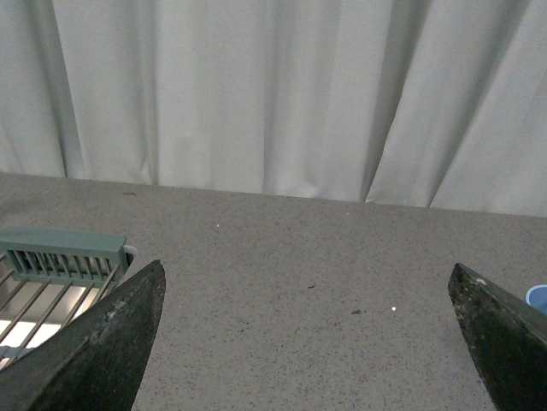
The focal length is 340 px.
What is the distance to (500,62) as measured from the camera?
1.644ft

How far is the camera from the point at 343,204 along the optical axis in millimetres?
653

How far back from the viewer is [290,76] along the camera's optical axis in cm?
54.8

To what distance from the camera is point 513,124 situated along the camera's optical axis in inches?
21.39

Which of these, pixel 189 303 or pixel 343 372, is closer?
pixel 343 372

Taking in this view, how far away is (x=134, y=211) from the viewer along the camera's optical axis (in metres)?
0.598

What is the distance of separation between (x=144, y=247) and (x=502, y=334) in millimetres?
511

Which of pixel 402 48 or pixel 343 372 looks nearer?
pixel 343 372

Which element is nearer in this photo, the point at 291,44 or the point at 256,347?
the point at 256,347

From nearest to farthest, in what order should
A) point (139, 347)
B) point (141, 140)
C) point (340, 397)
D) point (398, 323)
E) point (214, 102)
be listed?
point (139, 347)
point (340, 397)
point (398, 323)
point (214, 102)
point (141, 140)

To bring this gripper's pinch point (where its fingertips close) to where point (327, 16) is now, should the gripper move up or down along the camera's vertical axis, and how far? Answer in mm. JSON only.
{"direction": "up", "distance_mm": 301}

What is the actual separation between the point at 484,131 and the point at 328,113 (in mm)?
258

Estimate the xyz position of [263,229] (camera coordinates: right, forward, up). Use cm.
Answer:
(-1.6, 57.5, -3.1)

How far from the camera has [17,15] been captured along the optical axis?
1.714 feet

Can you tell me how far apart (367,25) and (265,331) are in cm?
44.3

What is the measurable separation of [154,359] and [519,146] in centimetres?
65.3

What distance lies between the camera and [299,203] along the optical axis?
2.128 ft

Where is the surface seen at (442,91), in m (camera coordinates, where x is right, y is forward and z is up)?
(0.268, 0.536, 0.189)

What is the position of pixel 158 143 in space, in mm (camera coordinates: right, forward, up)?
(-212, 631, 124)

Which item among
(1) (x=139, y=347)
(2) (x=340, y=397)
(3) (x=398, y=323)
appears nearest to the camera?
(1) (x=139, y=347)

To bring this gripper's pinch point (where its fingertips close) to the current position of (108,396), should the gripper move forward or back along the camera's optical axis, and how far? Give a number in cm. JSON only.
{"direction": "back", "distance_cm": 3.0}

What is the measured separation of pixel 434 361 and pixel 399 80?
0.415 meters

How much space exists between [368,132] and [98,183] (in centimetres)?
52.1

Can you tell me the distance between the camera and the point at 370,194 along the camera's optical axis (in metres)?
0.651

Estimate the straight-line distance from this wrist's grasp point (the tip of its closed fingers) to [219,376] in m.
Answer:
0.305

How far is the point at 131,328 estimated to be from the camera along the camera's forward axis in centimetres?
7.9

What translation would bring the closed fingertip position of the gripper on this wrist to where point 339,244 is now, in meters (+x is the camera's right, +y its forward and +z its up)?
(0.097, 0.448, -0.036)
